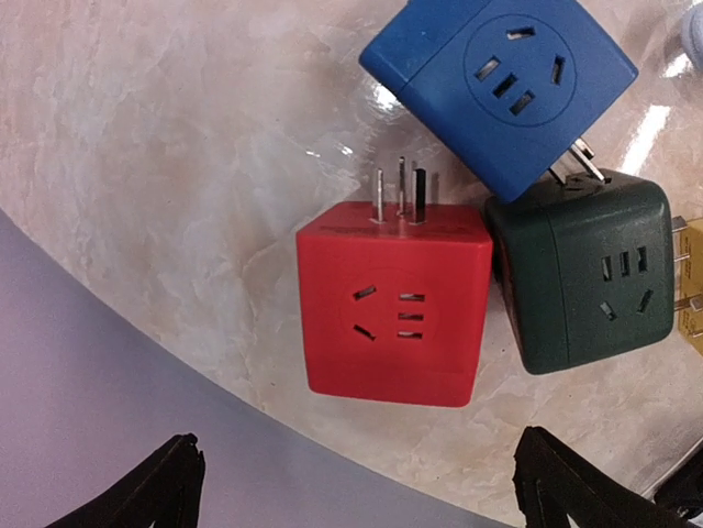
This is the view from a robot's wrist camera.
When the dark green cube adapter is dragged toward the photo's centre, which side of it trails, right or left?
=> right
Which edge of the image, left or right, is the dark green cube adapter closer to than the gripper is?
=> right
